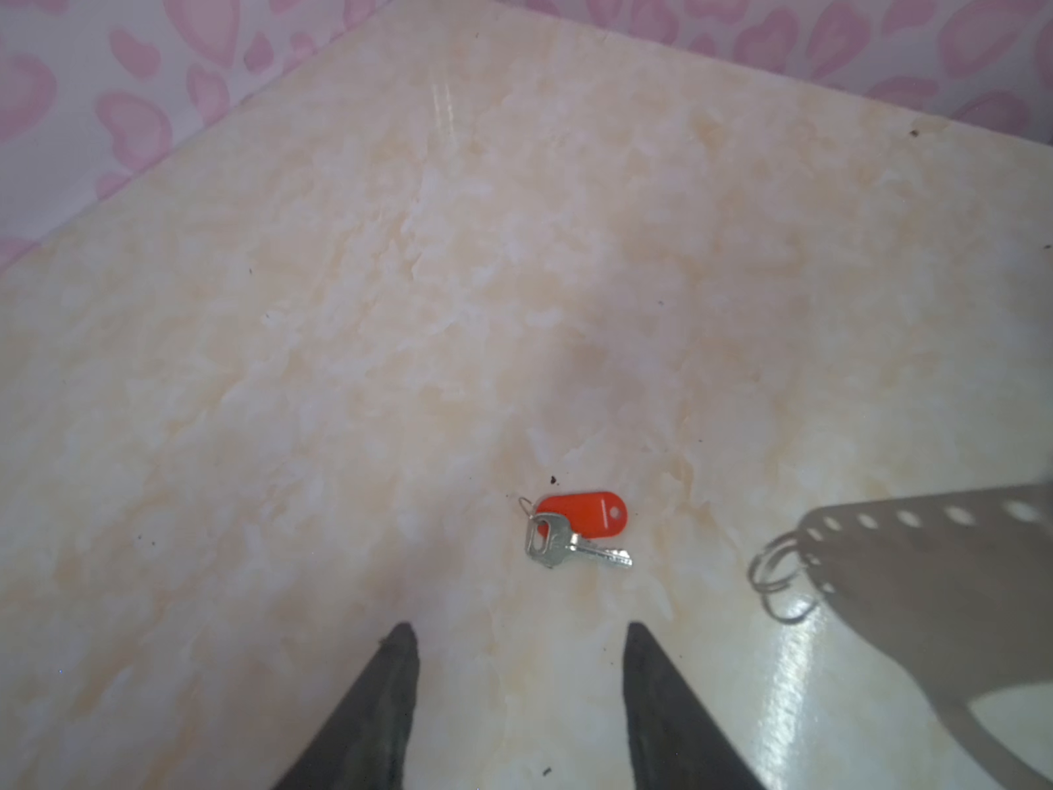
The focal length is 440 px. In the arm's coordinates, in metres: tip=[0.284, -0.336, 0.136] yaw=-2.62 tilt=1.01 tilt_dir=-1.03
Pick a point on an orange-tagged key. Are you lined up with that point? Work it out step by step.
Orange-tagged key: at (596, 514)
Spot straight below the gripper: (519, 668)
Gap right in the picture ≈ 0.040 m
Gap up in the picture ≈ 0.064 m
Picture right, in the arm's axes = (cos(yaw), sin(yaw)) = (cos(-2.62), sin(-2.62)) = (-0.867, -0.498)
Picture up, in the arm's axes = (-sin(yaw), cos(yaw)) = (0.498, -0.867)
Move = gap right × picture right + gap up × picture up = 0.040 × (-0.867, -0.498) + 0.064 × (0.498, -0.867) = (-0.003, -0.075) m
Goal = tip + move = (0.284, -0.336) + (-0.003, -0.075) = (0.281, -0.411) m
Distance to move = √((-0.003)² + (-0.075)²) = 0.075 m
Lined up (within 0.02 m)? 0.075 ≥ 0.02, so no
